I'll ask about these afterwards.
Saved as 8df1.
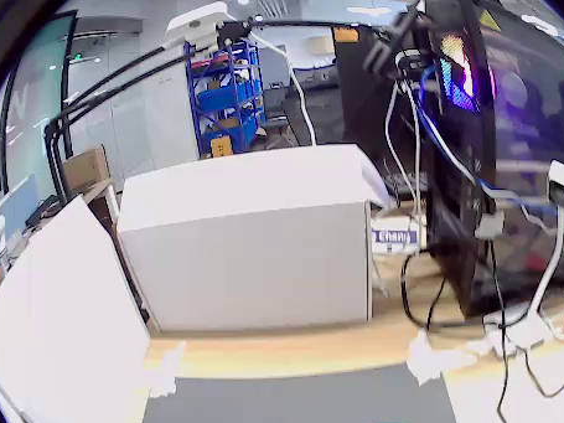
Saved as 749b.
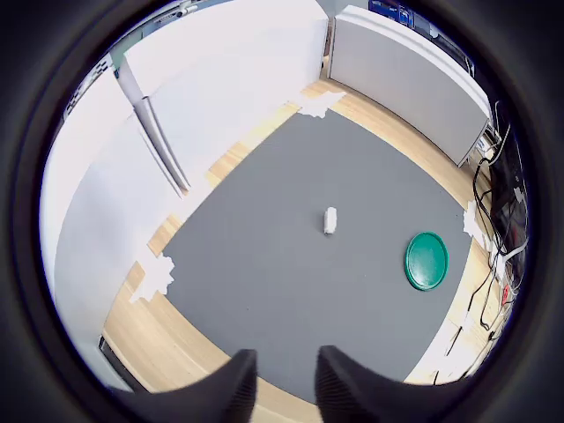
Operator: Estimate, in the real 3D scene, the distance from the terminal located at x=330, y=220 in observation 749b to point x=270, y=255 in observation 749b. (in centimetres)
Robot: 8.2 cm
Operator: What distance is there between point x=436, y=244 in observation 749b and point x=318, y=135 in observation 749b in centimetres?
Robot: 25.1 cm
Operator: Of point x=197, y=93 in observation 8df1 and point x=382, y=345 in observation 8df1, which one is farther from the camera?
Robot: point x=197, y=93 in observation 8df1
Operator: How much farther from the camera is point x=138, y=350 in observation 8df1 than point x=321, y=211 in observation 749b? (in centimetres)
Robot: 13.4 cm
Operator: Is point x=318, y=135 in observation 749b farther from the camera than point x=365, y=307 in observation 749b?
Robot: yep
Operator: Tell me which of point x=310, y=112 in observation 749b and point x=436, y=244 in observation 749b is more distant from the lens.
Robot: point x=310, y=112 in observation 749b
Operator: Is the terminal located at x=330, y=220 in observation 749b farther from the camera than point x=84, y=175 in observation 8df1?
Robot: nope
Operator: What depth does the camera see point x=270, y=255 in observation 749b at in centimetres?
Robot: 29.7 cm
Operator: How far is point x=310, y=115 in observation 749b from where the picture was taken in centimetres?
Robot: 38.6 cm
